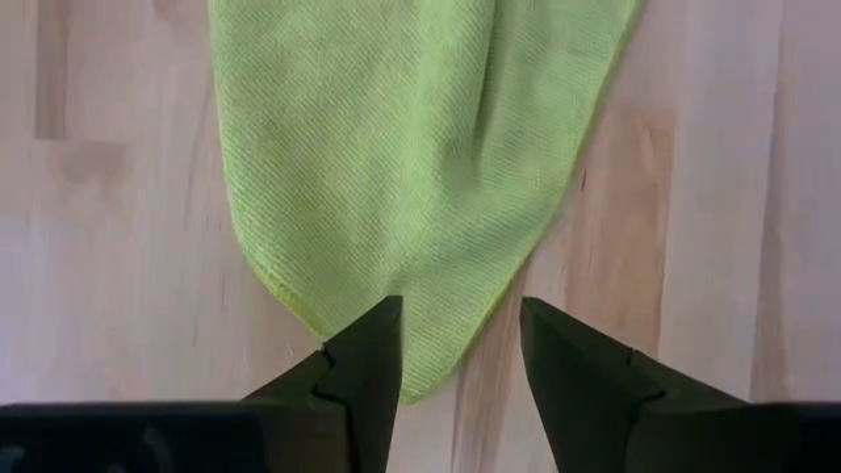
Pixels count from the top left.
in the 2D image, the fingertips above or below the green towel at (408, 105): below
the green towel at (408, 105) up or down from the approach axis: up
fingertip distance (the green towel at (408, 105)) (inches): 4
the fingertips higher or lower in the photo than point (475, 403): higher
